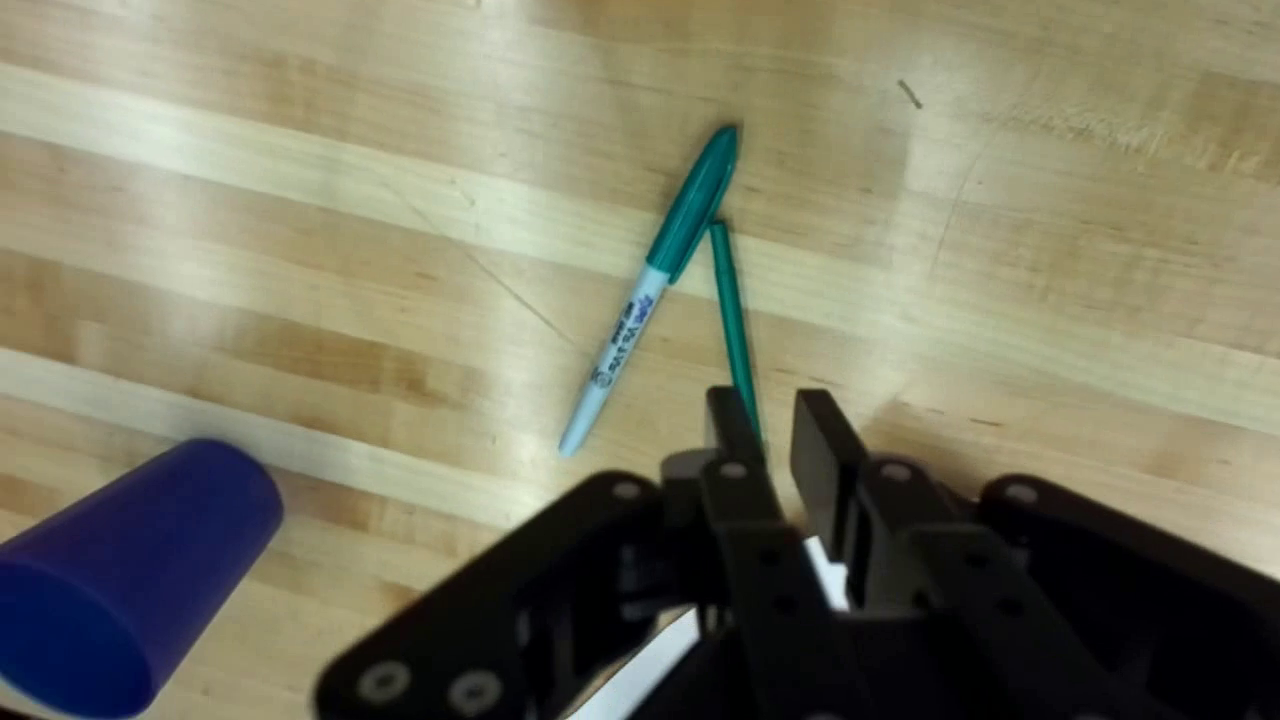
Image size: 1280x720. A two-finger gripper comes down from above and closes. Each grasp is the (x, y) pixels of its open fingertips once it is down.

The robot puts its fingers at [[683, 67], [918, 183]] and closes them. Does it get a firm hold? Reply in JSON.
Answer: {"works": false, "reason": "misses"}

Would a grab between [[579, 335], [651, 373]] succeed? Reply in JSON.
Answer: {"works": true}

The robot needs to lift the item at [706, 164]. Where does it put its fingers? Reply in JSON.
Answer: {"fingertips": [[581, 307], [782, 402]]}

